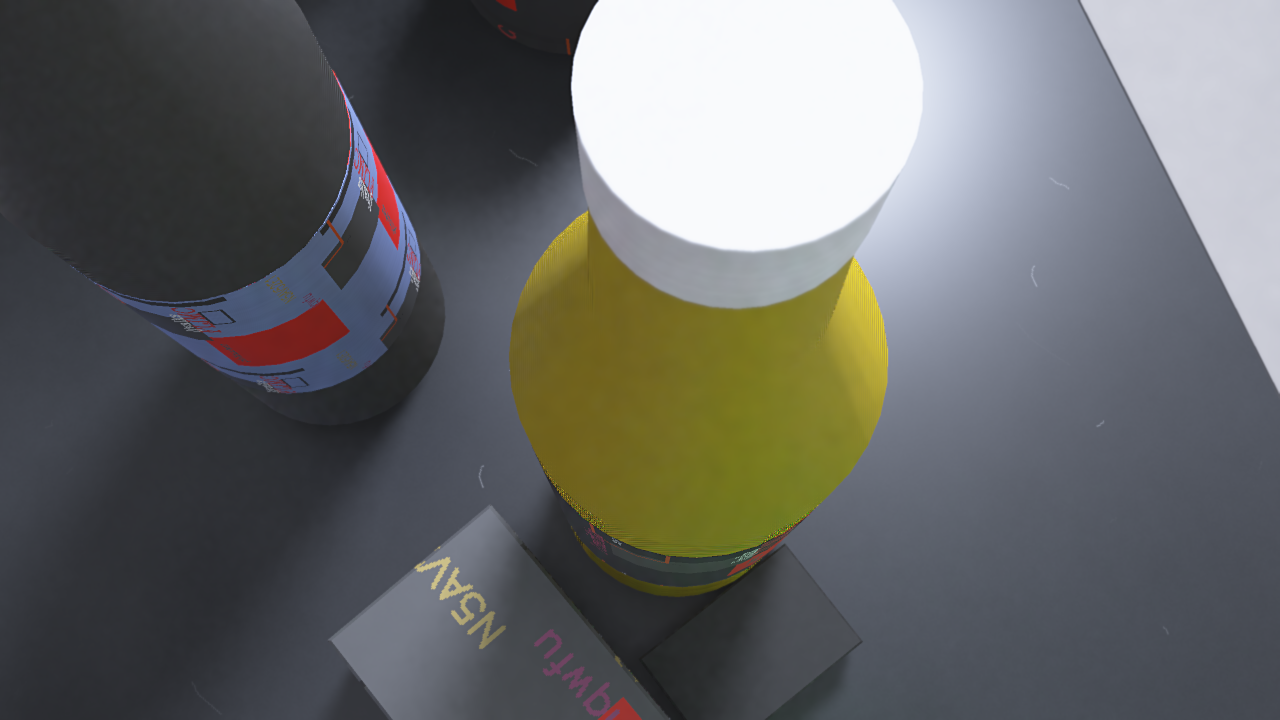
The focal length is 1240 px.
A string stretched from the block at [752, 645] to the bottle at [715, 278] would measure 20.8 centimetres.
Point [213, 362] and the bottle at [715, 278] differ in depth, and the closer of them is the bottle at [715, 278].
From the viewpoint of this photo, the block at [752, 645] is 30.2 centimetres away.
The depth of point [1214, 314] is 34.2 centimetres.
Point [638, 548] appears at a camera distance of 21.2 centimetres.
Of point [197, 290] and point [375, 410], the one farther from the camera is point [375, 410].
